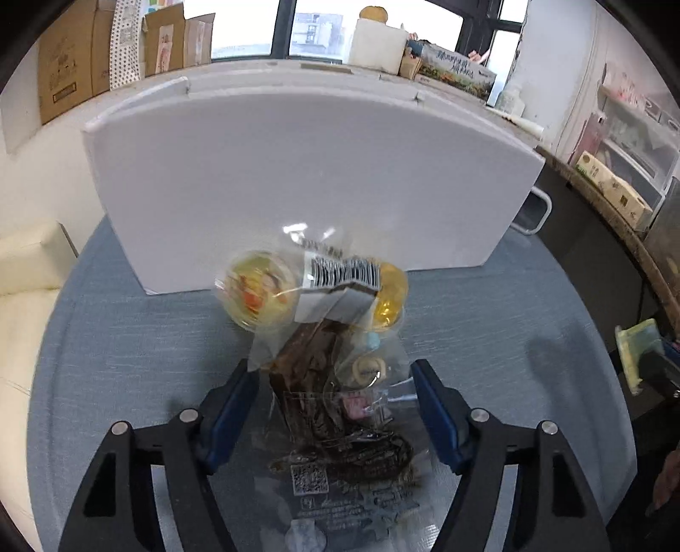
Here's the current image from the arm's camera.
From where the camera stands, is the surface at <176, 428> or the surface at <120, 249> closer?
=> surface at <176, 428>
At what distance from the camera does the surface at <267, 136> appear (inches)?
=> 3.6
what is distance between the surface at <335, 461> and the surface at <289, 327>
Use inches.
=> 2.6
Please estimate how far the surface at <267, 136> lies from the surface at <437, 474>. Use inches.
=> 7.2
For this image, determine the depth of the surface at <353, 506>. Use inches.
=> 3.5
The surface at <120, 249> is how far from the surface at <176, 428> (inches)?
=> 7.3
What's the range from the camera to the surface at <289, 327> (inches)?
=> 4.7
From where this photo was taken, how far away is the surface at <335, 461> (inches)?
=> 3.8
